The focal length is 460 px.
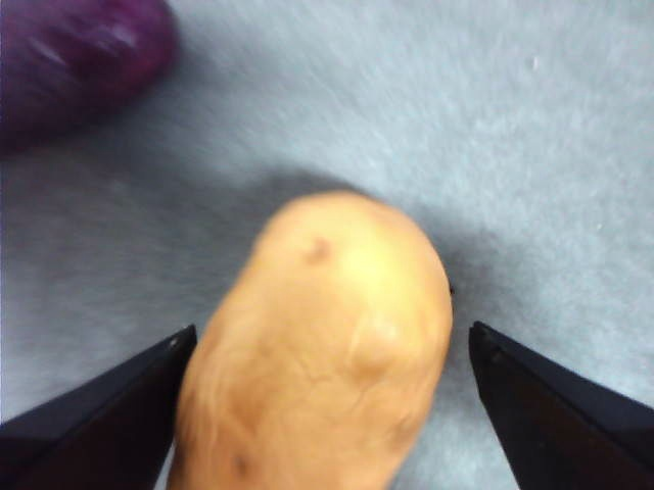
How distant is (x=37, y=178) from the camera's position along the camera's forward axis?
16.9 centimetres

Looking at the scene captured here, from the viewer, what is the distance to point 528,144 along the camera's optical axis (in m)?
0.145

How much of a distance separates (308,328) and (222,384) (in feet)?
0.067

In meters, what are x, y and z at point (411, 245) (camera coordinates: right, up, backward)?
(0.019, 0.000, -0.114)

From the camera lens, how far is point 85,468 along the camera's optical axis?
82 millimetres

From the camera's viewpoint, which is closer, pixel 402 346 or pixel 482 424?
pixel 402 346

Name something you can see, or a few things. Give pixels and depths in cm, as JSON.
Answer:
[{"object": "potato", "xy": [318, 346], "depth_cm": 9.5}]

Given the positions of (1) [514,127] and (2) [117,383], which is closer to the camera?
(2) [117,383]

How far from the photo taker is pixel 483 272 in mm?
146

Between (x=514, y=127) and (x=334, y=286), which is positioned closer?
(x=334, y=286)

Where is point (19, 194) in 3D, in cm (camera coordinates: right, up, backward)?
(-11.5, 1.9, -17.0)

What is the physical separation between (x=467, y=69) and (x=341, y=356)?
0.103 meters

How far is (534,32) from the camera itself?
0.476 ft

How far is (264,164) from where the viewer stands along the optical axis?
0.515 feet

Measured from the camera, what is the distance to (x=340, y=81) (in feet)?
0.504

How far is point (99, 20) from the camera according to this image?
0.131 meters

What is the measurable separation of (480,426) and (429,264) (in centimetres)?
6.4

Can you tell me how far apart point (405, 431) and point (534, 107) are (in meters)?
0.105
